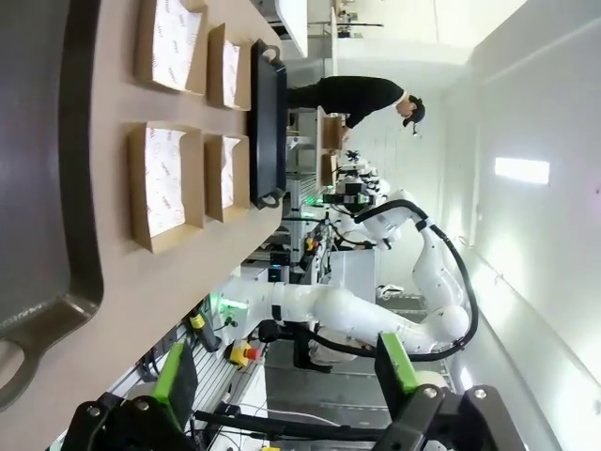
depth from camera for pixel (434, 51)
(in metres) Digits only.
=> 3.61
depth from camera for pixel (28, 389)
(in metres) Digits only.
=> 0.19
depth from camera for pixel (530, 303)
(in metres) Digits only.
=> 2.38
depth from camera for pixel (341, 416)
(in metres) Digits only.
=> 3.61
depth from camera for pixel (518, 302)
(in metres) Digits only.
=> 2.59
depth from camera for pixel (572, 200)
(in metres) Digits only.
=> 1.85
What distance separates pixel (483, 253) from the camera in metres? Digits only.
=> 3.50
